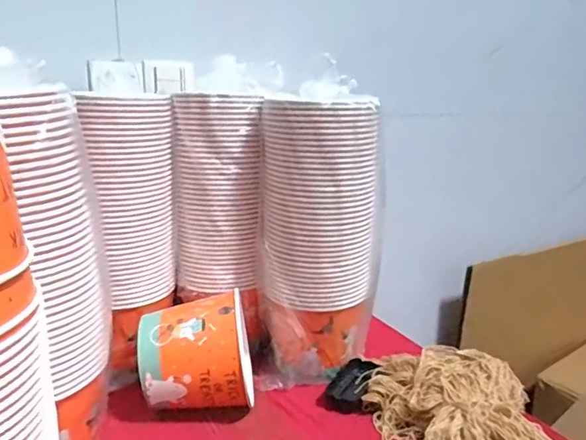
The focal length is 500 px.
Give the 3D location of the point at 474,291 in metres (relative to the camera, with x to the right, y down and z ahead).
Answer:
(0.754, 0.299, 2.074)

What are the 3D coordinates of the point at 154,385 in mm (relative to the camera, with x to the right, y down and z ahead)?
(-179, 214, 644)

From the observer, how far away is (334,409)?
0.709 metres

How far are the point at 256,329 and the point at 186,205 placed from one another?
23.3 cm

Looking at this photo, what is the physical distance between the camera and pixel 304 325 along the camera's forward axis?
2.418 feet

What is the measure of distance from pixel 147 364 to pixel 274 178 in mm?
304

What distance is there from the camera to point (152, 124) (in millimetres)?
715

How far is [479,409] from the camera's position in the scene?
600 mm

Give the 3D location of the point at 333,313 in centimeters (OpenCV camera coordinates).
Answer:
(5.9, 13.8, 73.9)

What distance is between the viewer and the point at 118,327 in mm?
729

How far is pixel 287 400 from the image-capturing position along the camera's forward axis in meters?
0.723

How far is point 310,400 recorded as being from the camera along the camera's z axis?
72.8 centimetres

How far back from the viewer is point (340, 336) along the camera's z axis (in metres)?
0.759

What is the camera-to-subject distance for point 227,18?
41.74 inches

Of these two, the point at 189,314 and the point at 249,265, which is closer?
the point at 189,314

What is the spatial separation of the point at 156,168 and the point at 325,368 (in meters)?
0.394

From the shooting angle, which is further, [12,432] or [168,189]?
[168,189]

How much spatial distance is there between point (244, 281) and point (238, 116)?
0.251m

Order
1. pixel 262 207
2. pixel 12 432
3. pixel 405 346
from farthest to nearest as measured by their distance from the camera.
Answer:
pixel 405 346 → pixel 262 207 → pixel 12 432

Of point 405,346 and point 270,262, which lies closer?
point 270,262

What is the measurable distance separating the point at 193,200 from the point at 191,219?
2.9 centimetres

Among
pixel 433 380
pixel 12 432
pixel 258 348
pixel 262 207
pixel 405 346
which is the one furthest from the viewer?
pixel 405 346

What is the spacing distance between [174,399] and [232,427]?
0.088m
